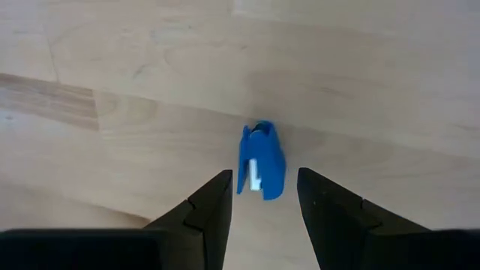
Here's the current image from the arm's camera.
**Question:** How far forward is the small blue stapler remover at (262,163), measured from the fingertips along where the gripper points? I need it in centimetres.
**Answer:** 0.9 centimetres

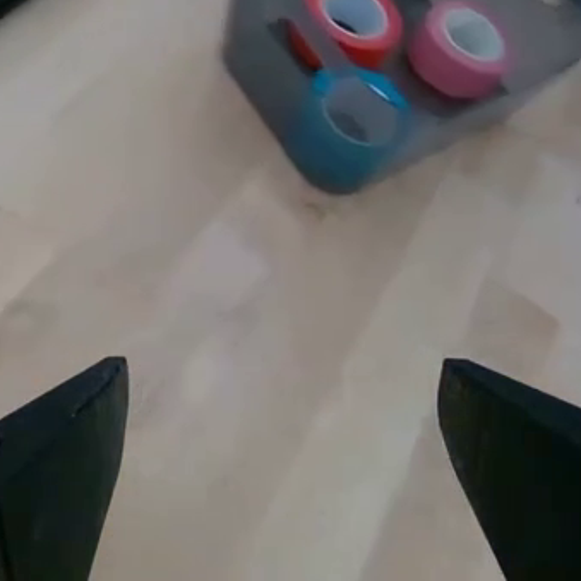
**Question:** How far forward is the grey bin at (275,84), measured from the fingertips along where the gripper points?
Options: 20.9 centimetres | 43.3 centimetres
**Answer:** 20.9 centimetres

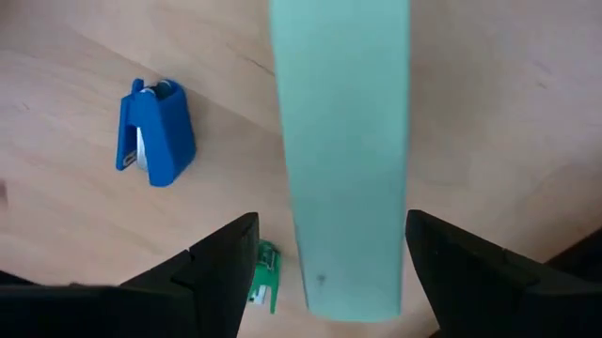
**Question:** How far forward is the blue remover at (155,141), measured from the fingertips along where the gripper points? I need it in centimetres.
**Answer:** 0.8 centimetres

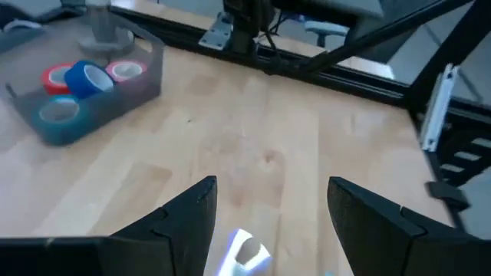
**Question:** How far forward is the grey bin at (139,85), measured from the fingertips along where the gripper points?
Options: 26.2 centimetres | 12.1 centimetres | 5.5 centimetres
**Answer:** 26.2 centimetres

